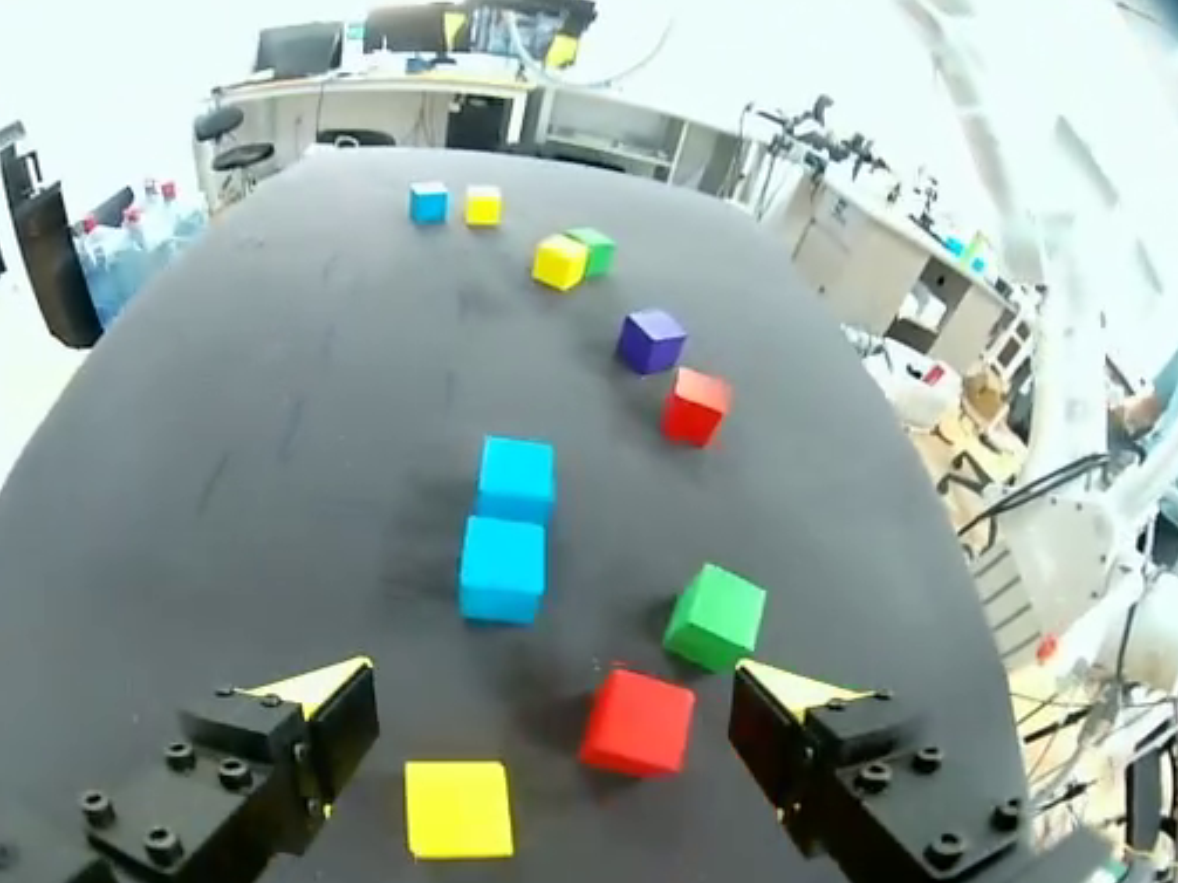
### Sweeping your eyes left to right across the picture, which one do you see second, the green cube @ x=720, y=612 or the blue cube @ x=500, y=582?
the green cube

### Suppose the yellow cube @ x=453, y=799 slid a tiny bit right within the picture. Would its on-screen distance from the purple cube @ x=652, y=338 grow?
no

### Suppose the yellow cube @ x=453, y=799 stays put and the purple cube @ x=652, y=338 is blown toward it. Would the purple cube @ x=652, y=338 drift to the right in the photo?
no

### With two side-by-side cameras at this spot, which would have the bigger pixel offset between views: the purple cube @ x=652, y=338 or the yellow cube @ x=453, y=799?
the yellow cube

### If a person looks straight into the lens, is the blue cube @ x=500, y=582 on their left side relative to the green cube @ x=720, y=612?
no

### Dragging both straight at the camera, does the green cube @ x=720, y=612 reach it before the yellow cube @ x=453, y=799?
no

